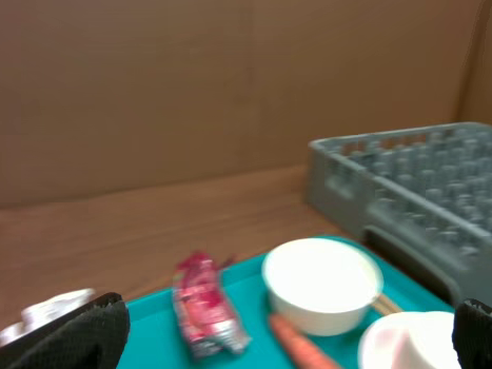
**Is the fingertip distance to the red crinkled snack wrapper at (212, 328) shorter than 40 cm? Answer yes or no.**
yes

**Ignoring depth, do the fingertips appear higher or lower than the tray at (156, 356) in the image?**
higher

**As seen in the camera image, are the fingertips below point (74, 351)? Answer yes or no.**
no

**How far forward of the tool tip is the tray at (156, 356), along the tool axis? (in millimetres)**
137 mm

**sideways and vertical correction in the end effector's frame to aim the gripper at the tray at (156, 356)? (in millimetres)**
left 121 mm; down 196 mm

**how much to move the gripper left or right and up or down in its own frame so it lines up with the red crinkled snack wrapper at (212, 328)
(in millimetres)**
left 76 mm; down 190 mm

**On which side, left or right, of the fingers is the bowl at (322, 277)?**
right

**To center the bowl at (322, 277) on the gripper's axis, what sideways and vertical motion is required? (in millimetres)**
right 34 mm; down 175 mm

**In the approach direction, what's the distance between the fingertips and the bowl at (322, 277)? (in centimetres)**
22.0 cm

